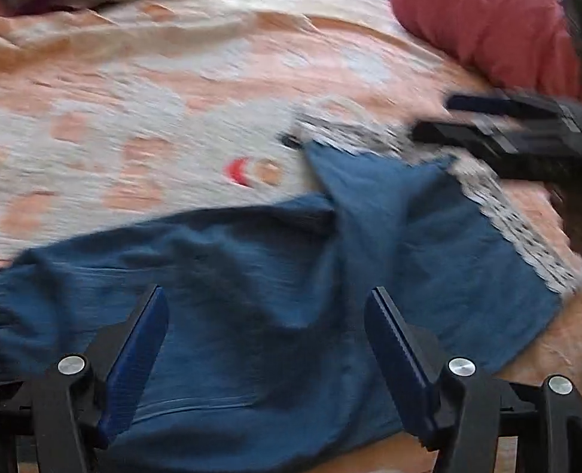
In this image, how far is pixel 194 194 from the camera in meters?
0.31

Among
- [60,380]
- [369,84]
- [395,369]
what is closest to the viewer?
[60,380]

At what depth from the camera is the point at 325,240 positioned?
275mm

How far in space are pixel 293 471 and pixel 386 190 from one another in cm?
25.0

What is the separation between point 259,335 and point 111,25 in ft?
1.69

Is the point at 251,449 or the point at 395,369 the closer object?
the point at 395,369

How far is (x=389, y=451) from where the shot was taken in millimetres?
187

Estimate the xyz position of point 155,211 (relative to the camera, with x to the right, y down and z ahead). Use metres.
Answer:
(-0.110, -0.019, 0.285)

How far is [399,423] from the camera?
191 millimetres

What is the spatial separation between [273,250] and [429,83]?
1.706 feet

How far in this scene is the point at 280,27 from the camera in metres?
0.61

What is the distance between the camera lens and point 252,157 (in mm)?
356

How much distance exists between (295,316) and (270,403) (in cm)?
6.2

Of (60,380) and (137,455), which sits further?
(137,455)

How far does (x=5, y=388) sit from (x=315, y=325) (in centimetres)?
18.5

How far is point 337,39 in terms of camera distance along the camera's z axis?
642 mm

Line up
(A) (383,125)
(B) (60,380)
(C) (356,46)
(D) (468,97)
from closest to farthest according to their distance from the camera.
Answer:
(B) (60,380)
(D) (468,97)
(A) (383,125)
(C) (356,46)

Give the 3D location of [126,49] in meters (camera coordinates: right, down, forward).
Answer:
(-0.239, -0.271, 0.447)

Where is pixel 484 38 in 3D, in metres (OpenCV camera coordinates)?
(0.435, -0.418, 0.639)

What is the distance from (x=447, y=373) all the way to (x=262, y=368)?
14.7 centimetres

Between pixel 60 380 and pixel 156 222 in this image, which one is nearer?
pixel 60 380

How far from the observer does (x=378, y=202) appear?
315 millimetres

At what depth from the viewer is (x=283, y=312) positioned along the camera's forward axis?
23.5 cm
